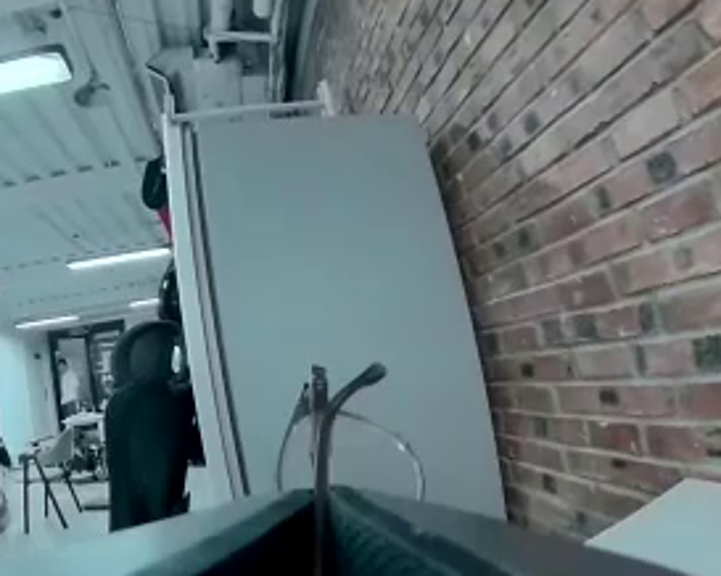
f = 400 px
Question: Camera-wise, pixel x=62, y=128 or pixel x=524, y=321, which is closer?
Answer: pixel x=524, y=321

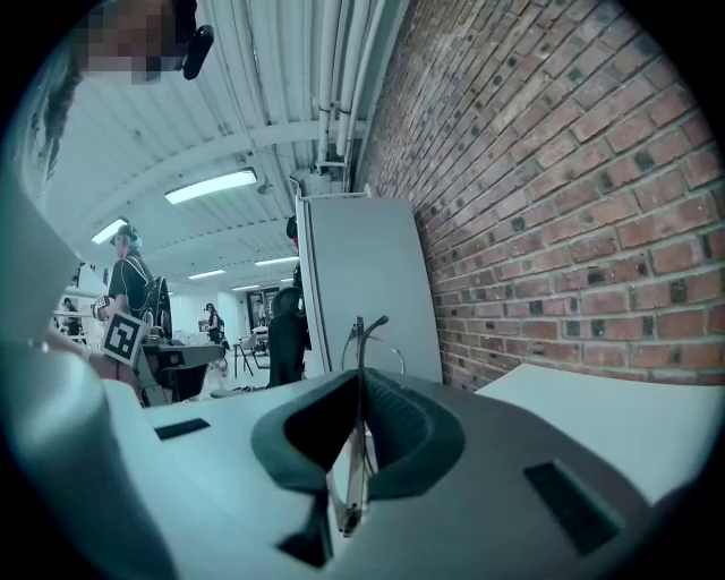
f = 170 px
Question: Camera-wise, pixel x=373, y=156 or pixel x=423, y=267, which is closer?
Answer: pixel x=423, y=267

